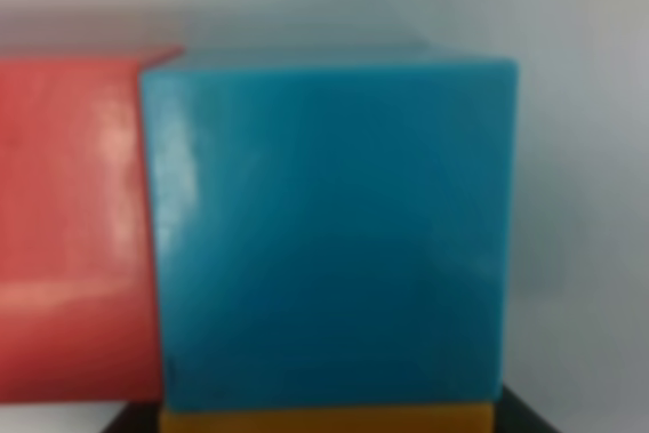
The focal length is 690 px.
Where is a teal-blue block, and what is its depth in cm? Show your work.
Position in the image: (330, 185)
Edges: (154, 232), (508, 222)
Span in pixels = sqrt((508 - 154)**2 + (232 - 222)**2) = 354 px
Actual span ~ 4.1 cm
Depth = focal length * actual span / span in pixels = 690 * 4.1 / 354 = 8.0 cm
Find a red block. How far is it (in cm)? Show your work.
Position in the image: (38, 299)
Edges: (31, 59), (39, 400)
Span in pixels = sqrt((39 - 31)**2 + (400 - 59)**2) = 341 px
Actual span ~ 4.3 cm
Depth = focal length * actual span / span in pixels = 690 * 4.3 / 341 = 8.7 cm
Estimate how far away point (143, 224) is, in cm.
8.4
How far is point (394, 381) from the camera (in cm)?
8.6
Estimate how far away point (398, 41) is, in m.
0.113
